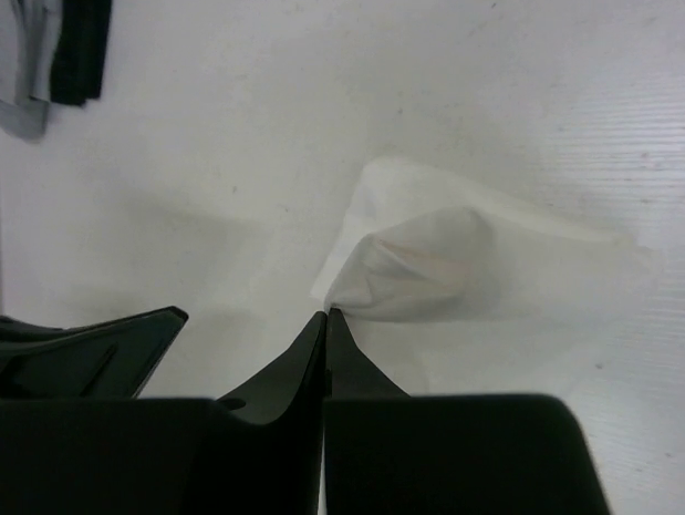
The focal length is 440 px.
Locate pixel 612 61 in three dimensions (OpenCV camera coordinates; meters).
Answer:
(0.140, -0.102, 0.224)

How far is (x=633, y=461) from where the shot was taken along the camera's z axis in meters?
0.23

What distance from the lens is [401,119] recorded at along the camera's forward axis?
0.28m

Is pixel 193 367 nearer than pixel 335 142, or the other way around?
pixel 335 142

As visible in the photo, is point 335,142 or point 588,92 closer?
point 588,92

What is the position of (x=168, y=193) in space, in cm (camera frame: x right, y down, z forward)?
(-15.5, -5.7, 38.8)

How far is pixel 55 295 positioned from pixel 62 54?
0.833 ft

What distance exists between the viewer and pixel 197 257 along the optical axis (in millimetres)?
376

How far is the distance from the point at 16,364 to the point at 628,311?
32.6cm

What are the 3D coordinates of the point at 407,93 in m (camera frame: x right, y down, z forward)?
(0.042, -0.104, 0.278)

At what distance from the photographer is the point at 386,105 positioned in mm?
285

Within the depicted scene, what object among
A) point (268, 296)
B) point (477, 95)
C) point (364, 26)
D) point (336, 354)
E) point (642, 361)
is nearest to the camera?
point (336, 354)

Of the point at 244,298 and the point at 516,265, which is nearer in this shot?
the point at 516,265

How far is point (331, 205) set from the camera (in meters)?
0.31

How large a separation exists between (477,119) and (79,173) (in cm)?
40.4

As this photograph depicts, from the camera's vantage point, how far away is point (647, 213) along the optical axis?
0.22 m

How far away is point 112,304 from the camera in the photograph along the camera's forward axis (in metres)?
0.44

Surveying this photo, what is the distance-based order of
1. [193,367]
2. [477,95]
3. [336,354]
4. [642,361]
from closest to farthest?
[336,354] < [642,361] < [477,95] < [193,367]

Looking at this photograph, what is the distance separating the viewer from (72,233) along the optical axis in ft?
1.52

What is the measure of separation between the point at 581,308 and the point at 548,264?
0.03 meters

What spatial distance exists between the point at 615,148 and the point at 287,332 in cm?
24.4

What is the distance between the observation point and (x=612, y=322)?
0.23 metres

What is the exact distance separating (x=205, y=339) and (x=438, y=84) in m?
0.28
